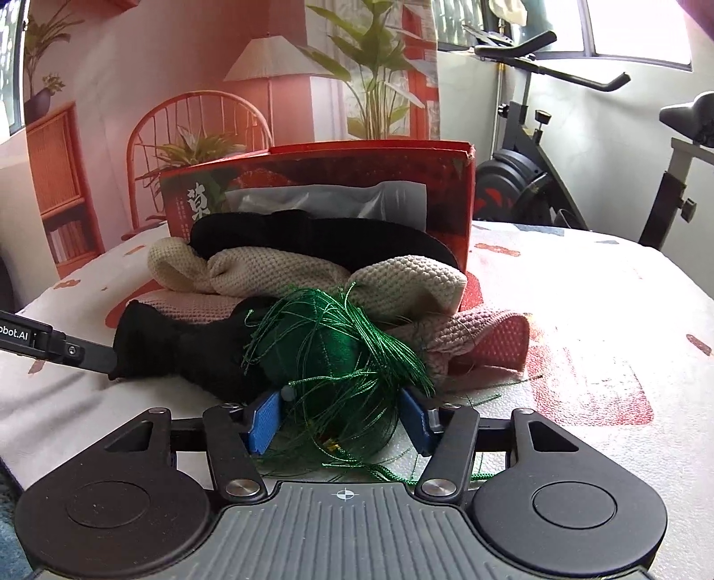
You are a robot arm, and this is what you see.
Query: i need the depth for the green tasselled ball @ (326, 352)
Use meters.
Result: 0.137 meters
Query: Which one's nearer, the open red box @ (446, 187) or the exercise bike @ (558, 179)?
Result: the open red box
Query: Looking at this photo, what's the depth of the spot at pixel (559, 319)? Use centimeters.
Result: 24.2 centimeters
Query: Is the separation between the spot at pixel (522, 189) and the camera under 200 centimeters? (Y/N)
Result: Y
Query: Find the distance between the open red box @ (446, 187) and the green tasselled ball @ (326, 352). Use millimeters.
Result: 144 millimeters
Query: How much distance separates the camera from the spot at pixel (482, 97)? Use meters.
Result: 1.150 meters
